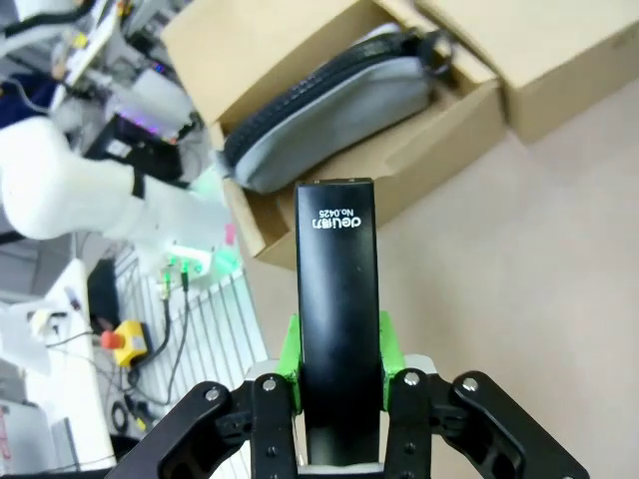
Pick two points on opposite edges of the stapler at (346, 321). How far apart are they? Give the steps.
Real span ≈ 2.6 cm
Opposite edges: (301, 323), (379, 320)
Apparent span = sqrt((379 - 301)^2 + (323 - 320)^2) = 78 px
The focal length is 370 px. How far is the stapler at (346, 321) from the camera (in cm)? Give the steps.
Distance = focal length * real span / apparent span = 370 * 2.6 / 78 = 12.3 cm
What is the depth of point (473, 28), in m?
0.239
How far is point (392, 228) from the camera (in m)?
0.339
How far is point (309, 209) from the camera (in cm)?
12.3
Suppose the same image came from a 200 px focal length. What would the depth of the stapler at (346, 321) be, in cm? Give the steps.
Distance = focal length * real span / apparent span = 200 * 2.6 / 78 = 6.7 cm
